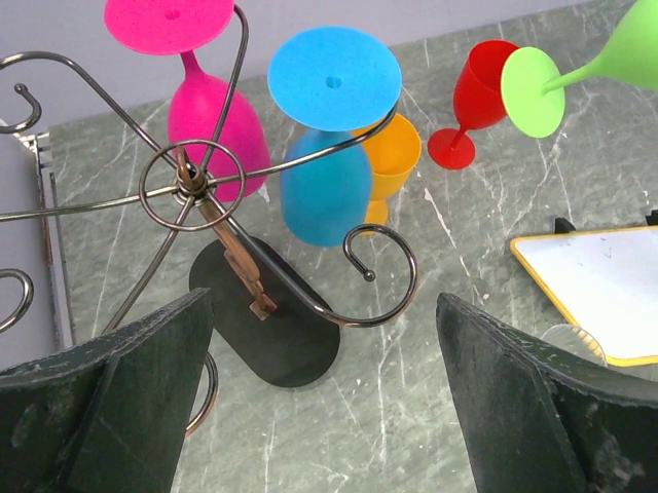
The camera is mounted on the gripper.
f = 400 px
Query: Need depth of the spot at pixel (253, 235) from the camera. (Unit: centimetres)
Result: 55.1
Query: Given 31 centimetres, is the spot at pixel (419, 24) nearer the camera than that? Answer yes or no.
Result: no
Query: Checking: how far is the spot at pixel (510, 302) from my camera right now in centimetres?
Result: 53.6
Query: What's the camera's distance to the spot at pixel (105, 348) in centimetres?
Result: 8.8
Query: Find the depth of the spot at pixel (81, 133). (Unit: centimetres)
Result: 59.4
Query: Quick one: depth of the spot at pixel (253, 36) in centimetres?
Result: 58.1
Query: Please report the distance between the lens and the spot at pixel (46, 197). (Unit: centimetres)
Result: 57.0
